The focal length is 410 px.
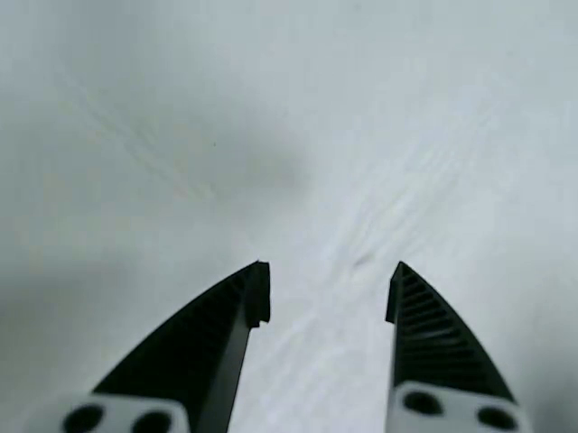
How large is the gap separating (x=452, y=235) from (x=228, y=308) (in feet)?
0.38

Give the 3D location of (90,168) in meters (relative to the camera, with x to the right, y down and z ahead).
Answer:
(-0.074, -0.017, 0.159)

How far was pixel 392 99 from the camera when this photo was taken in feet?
0.60

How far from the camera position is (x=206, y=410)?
0.08 meters

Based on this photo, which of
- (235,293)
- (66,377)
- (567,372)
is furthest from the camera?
(567,372)

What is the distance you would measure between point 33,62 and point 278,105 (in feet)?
0.32

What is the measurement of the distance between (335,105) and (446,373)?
0.12 metres

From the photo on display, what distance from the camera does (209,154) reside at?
16.7 cm

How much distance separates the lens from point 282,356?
164 millimetres

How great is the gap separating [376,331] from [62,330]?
0.12 m

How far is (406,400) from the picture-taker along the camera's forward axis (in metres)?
0.08

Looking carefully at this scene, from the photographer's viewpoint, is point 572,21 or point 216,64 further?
point 572,21

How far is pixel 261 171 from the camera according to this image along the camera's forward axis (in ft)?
0.56

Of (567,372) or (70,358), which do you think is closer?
(70,358)

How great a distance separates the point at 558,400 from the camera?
0.18m

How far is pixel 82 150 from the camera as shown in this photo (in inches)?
6.26

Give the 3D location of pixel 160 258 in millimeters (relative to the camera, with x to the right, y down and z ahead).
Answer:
(-47, 18, 160)

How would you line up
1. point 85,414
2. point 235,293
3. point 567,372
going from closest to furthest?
point 85,414, point 235,293, point 567,372

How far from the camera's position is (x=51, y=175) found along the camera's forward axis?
156mm

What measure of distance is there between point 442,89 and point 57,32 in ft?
0.54

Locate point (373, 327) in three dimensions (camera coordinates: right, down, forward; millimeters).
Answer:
(38, 48, 171)

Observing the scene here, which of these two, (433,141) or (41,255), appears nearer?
(41,255)

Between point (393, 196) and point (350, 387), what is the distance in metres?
0.08
